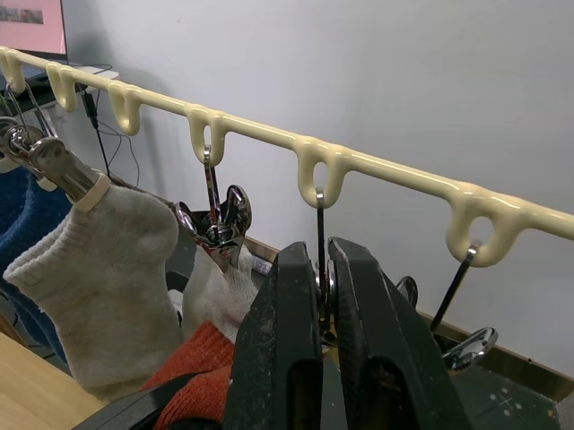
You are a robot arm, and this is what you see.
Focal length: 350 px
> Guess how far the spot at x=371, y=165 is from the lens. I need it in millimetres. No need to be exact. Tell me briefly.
Maybe 125 millimetres.
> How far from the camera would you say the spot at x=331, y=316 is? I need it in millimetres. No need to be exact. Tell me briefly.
Roughly 90 millimetres from the viewpoint.
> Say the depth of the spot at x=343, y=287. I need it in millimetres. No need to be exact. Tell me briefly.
Around 81 millimetres.
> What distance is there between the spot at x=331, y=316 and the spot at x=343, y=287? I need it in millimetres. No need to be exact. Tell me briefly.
They're about 13 millimetres apart.
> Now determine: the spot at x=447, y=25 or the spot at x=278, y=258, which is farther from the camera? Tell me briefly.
It would be the spot at x=447, y=25.
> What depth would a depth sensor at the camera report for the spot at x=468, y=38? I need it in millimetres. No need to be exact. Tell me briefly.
It's about 600 millimetres away.
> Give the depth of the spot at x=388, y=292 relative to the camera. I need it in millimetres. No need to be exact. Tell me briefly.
Estimated at 75 millimetres.
